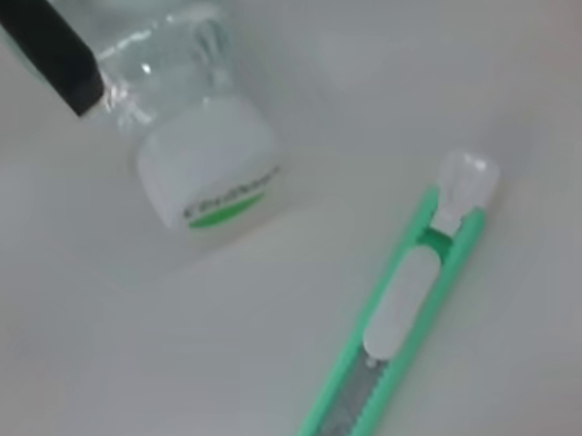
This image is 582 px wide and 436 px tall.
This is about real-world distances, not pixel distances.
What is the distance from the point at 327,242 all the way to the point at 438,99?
4.7 cm

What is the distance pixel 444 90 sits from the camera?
24.5cm

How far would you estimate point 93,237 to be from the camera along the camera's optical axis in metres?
0.242

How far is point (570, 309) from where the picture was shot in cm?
22.8

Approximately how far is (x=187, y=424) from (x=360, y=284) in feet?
0.175

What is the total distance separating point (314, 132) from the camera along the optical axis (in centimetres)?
24.5

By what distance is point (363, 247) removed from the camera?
236mm

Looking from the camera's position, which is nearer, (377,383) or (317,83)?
(377,383)

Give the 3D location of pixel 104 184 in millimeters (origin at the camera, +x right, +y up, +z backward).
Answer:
(-49, 9, -246)

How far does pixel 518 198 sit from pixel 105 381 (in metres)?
0.111

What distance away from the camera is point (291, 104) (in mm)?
248

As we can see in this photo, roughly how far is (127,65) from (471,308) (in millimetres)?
99

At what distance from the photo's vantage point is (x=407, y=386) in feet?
0.741

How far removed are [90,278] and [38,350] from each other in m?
0.022

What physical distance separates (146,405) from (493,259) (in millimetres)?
91

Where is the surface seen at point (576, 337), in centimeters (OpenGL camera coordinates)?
(6.6, -2.8, -22.6)

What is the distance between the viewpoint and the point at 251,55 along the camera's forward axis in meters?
0.252

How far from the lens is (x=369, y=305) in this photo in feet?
0.759

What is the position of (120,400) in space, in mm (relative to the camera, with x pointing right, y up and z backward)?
(-42, -44, -231)
